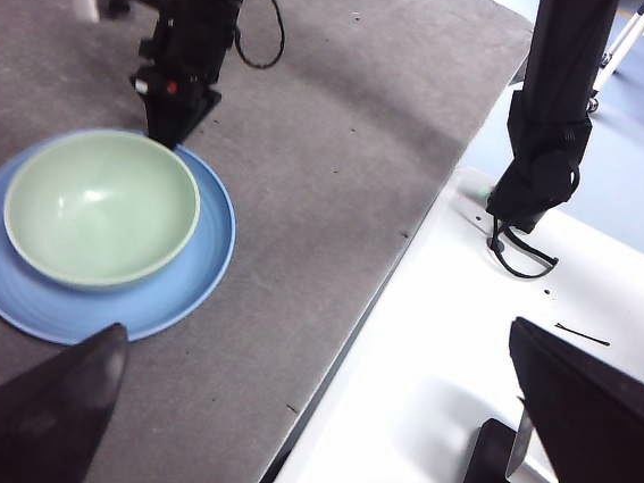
[request] tcp to the green bowl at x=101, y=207 along the approach axis, how far
A rough figure will do.
[reply] 324 mm
[request] How far off are the gripper fingertips from the blue plate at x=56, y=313? A rough figure will do.
[reply] 346 mm
[request] To get my fingers lined up with the green bowl, which way and how far do I move sideways? A rough figure will do.
[reply] left: 195 mm
